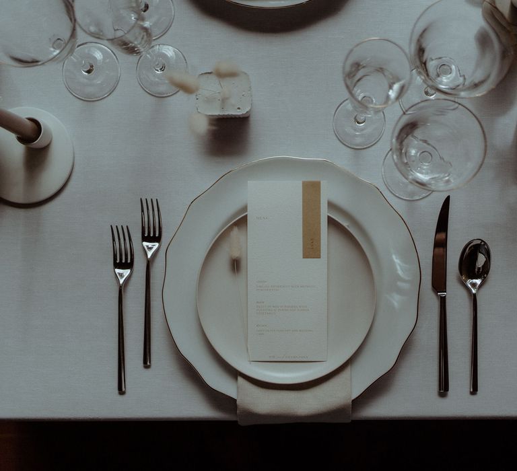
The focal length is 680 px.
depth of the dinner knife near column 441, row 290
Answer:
80.3 cm
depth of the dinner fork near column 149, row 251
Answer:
82.2 cm
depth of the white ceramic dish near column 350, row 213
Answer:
81.0 cm
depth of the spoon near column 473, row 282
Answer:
80.7 cm
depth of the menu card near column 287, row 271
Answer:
80.6 cm
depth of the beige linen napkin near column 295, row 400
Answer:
78.6 cm
